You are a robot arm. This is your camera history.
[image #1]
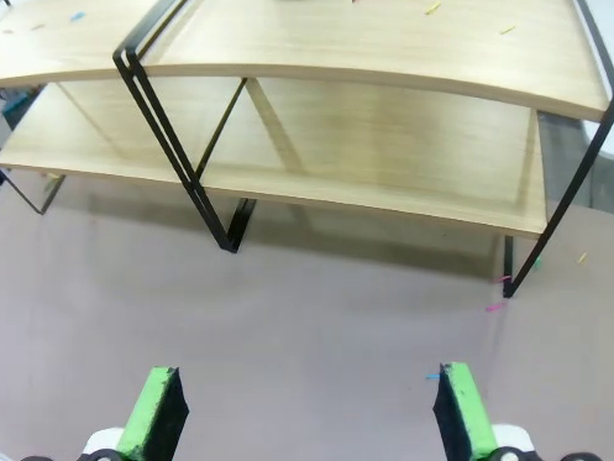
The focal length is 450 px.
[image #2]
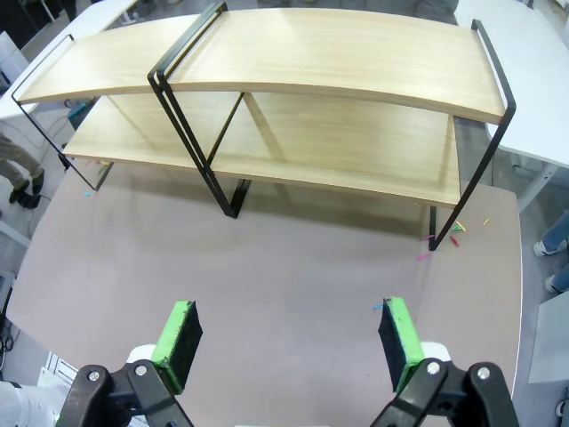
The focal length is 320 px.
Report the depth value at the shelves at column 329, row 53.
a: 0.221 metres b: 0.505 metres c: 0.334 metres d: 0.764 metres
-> c
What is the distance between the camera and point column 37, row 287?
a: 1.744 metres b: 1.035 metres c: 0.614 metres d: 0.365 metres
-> c
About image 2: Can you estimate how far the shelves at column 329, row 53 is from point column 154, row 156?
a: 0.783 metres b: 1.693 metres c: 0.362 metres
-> c
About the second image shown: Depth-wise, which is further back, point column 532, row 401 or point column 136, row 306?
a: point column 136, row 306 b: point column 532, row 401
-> b
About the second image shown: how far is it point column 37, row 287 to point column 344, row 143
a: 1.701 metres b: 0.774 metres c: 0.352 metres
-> b
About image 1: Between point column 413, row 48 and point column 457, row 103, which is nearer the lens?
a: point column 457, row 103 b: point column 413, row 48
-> b
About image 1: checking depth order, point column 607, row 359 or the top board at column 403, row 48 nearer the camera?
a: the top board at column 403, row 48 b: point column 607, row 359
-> a
